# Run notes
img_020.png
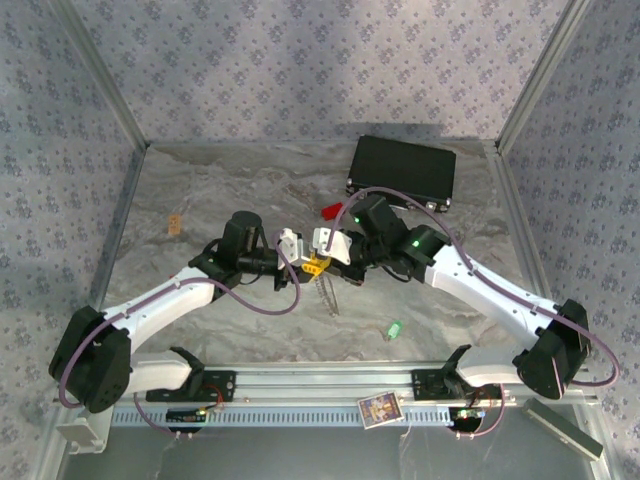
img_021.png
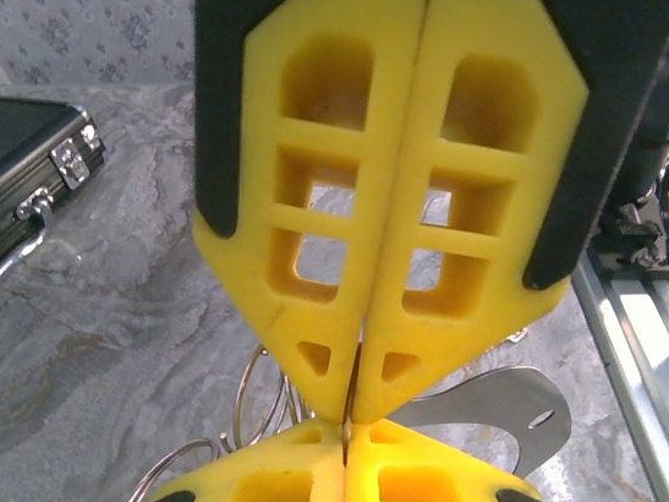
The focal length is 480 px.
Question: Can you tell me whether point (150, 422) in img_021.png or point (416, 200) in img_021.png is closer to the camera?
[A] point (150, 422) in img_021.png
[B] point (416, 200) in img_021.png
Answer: B

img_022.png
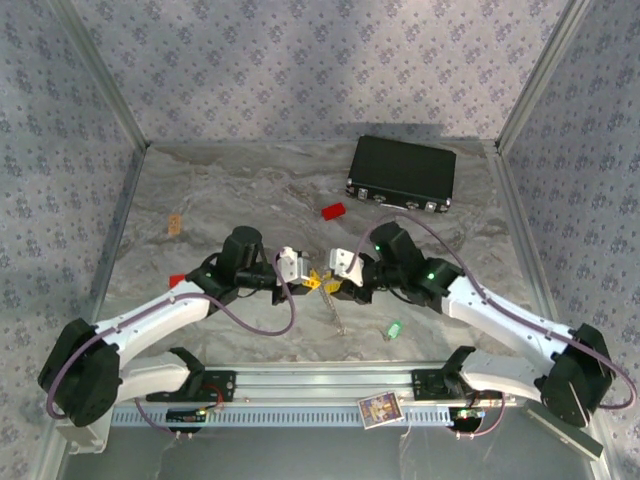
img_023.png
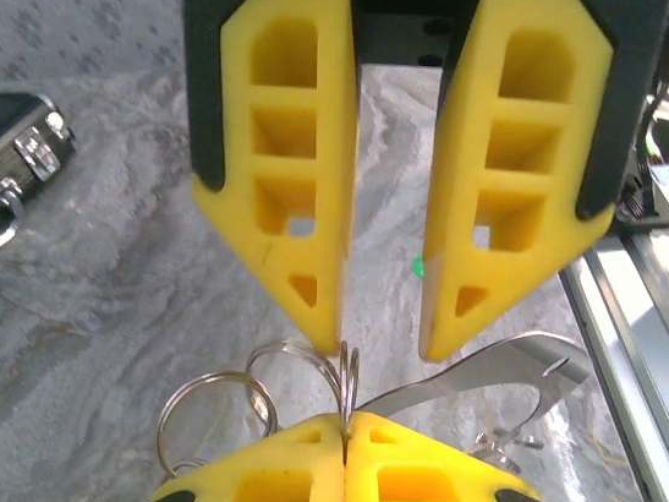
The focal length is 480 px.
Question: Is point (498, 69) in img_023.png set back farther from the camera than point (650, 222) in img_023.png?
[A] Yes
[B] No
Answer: B

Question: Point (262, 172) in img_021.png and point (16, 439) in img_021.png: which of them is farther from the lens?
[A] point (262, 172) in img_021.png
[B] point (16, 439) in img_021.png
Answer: B

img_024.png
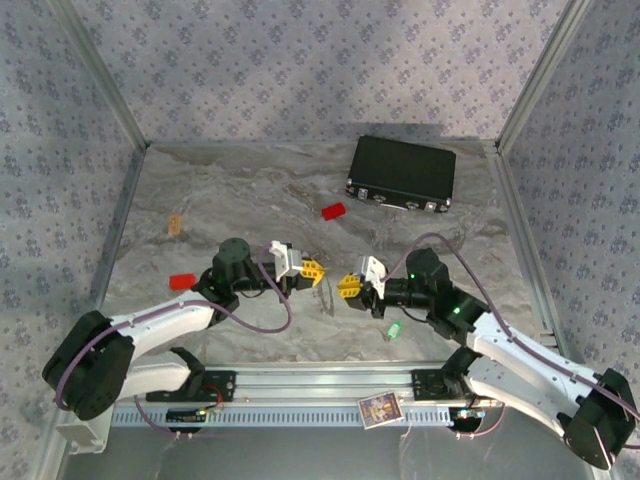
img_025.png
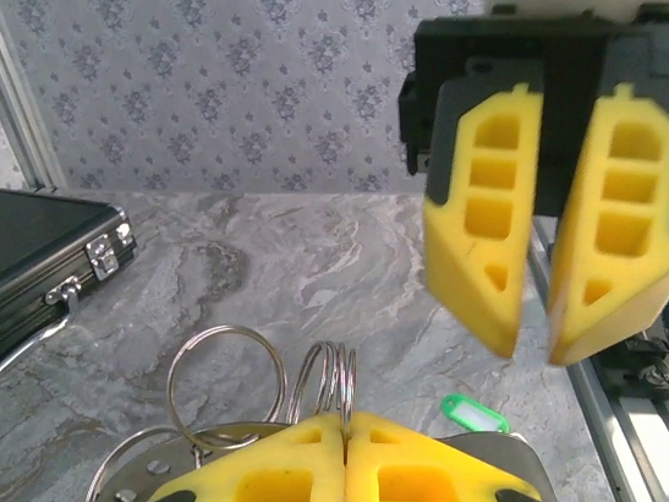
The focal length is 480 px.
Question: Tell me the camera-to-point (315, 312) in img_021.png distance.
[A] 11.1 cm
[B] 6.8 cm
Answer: B

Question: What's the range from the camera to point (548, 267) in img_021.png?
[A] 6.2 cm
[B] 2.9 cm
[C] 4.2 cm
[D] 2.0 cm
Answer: A

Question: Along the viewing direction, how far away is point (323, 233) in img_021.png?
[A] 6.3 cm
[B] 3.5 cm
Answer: A

